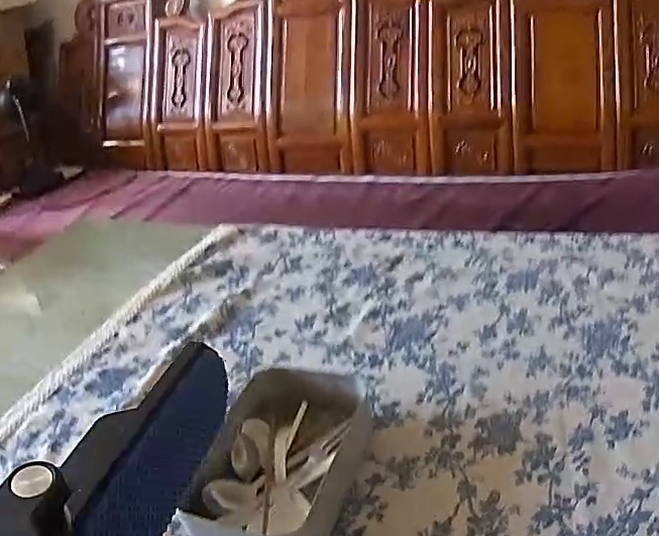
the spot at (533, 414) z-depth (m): 0.59
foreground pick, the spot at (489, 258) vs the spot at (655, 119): spot at (489, 258)
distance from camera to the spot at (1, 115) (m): 1.95
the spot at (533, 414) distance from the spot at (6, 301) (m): 0.86
